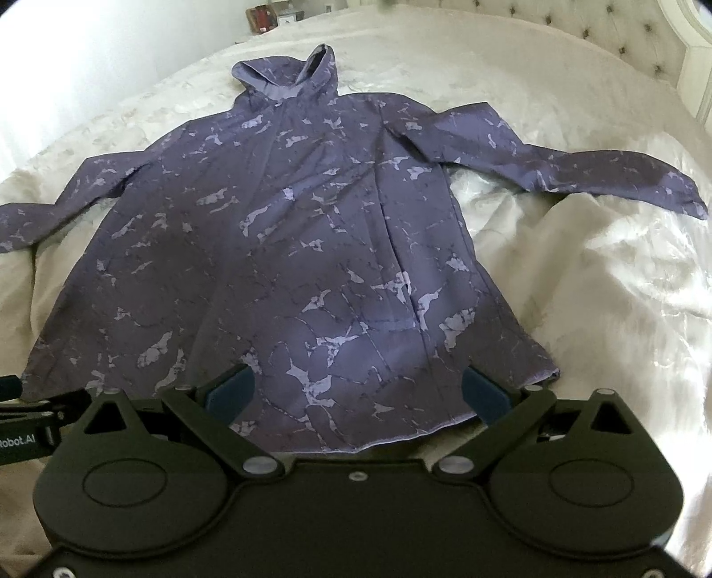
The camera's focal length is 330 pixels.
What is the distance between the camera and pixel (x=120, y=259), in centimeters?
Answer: About 29.1cm
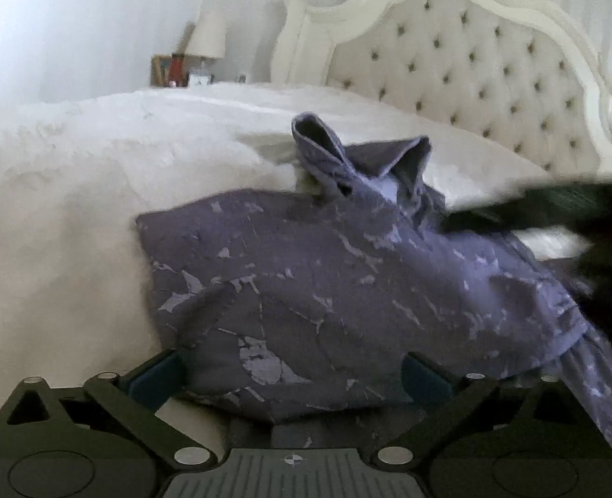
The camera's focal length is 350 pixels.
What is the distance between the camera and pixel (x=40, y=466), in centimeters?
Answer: About 4.2cm
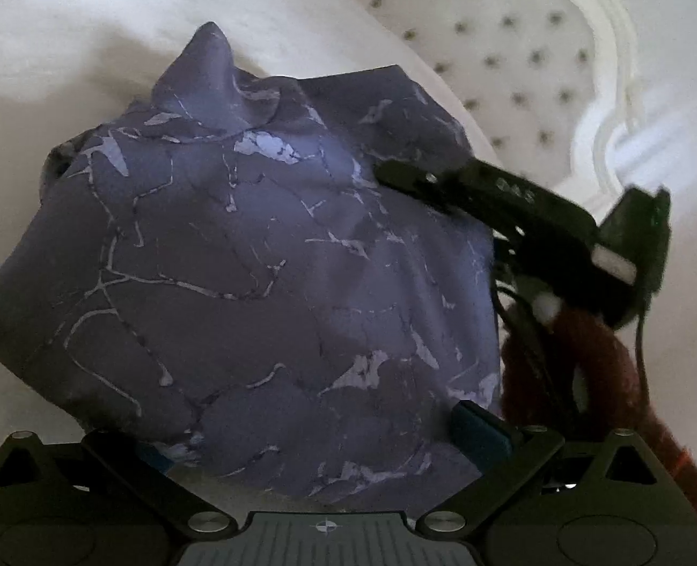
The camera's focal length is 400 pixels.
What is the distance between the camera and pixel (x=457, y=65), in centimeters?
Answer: About 110.4cm
